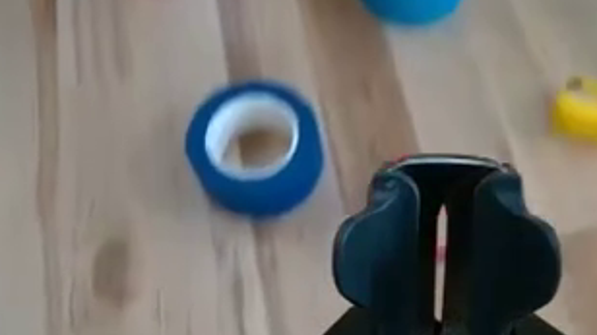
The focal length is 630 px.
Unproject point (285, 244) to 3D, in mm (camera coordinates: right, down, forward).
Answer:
(-5, 37, 297)

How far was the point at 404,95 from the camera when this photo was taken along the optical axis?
330 millimetres

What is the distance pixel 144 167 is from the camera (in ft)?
1.070

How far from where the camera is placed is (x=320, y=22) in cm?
36.0

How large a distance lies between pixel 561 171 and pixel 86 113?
9.64 inches

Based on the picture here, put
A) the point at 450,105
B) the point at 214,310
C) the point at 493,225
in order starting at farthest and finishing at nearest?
the point at 450,105, the point at 214,310, the point at 493,225

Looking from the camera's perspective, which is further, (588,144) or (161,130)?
(161,130)

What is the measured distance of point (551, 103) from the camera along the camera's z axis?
31.8 cm

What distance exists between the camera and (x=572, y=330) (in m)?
0.260

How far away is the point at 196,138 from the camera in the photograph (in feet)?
0.986

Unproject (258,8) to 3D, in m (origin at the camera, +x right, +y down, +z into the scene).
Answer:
(-0.021, -0.089, 0.369)

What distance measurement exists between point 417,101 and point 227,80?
102 millimetres

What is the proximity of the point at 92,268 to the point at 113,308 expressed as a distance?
0.077 ft

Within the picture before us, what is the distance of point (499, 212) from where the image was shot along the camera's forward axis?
8.7 cm

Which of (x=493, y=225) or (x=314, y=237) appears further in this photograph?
(x=314, y=237)

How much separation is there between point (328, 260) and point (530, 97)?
0.137 meters

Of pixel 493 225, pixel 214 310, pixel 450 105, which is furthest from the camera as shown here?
pixel 450 105

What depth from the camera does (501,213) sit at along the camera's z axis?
0.087 meters

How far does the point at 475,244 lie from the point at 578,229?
8.75 inches

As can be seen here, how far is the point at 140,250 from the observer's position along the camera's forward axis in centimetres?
30.4

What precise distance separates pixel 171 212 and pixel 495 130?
0.544ft

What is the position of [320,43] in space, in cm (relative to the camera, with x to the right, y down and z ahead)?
(1.3, -6.7, 35.2)

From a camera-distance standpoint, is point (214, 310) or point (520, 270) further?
point (214, 310)
